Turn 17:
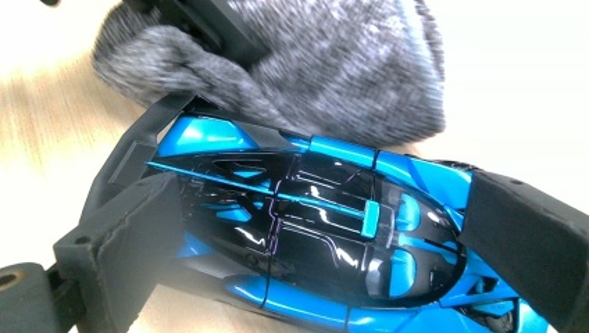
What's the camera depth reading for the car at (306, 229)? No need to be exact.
9cm
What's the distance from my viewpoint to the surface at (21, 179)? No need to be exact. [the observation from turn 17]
14cm
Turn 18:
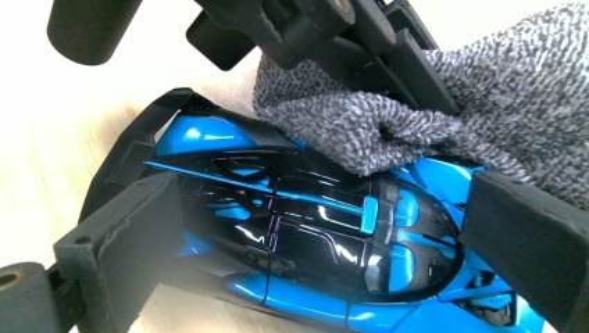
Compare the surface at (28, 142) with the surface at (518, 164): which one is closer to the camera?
The surface at (518, 164)
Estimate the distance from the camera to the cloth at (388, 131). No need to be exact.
10cm
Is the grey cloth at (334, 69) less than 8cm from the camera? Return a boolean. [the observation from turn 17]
False
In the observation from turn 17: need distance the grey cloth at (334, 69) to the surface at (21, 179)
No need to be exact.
15cm
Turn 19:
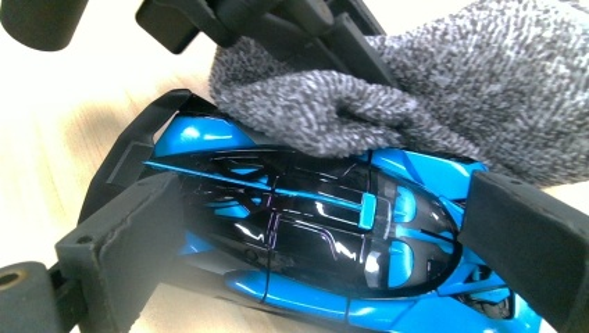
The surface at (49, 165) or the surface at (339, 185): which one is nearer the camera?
The surface at (339, 185)
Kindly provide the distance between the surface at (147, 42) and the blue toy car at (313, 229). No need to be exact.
17cm
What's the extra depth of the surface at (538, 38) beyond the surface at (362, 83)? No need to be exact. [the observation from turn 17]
6cm
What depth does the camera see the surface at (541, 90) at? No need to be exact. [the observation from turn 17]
15cm
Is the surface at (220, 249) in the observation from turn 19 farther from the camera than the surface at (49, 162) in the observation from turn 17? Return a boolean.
False
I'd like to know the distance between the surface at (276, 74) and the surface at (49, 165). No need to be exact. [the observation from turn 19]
12cm
